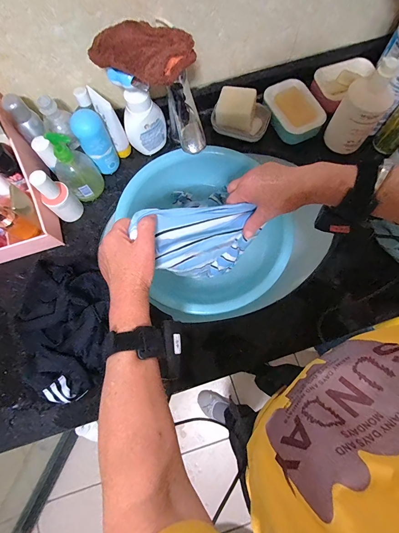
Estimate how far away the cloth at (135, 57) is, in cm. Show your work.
Endpoints: (98, 33), (190, 66)
Real span ≈ 13.7 cm
Span in the image = √((190 − 98)² + (66 − 33)²) = 98 px
Focal length ≈ 280 px
Depth = focal length × real span ÷ span in the image = 280 × 13.7 ÷ 98 = 39.1 cm
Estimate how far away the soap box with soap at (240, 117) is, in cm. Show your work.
Endpoints: (214, 106), (269, 122)
Real span ≈ 11.6 cm
Span in the image = √((269 − 214)² + (122 − 106)²) = 57 px
Depth = focal length × real span ÷ span in the image = 280 × 11.6 ÷ 57 = 57.0 cm
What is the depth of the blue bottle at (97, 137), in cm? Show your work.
Endpoints: (77, 109), (114, 173)
Real span ≈ 13.6 cm
Span in the image = √((114 − 77)² + (173 − 109)²) = 74 px
Depth = focal length × real span ÷ span in the image = 280 × 13.6 ÷ 74 = 51.5 cm
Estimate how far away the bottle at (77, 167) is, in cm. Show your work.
Endpoints: (44, 135), (102, 193)
Real span ≈ 14.9 cm
Span in the image = √((102 − 44)² + (193 − 135)²) = 82 px
Depth = focal length × real span ÷ span in the image = 280 × 14.9 ÷ 82 = 50.9 cm
